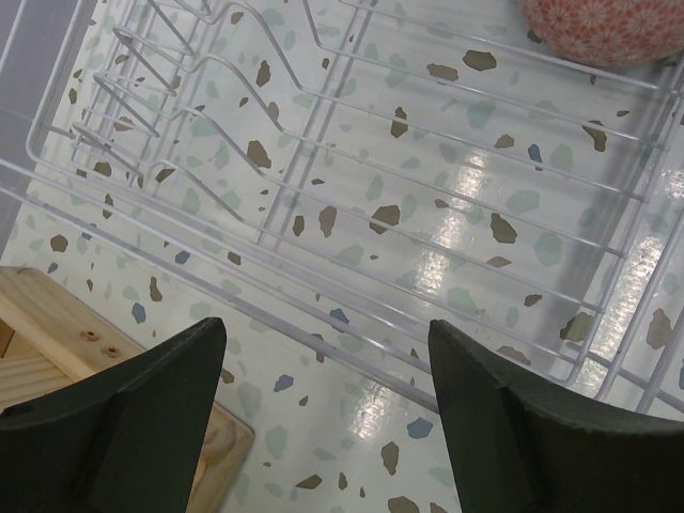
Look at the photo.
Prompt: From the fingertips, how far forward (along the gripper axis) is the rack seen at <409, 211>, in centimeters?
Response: Looks like 12 centimeters.

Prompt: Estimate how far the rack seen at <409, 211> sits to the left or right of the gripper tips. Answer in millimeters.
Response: Around 47 millimeters to the right.

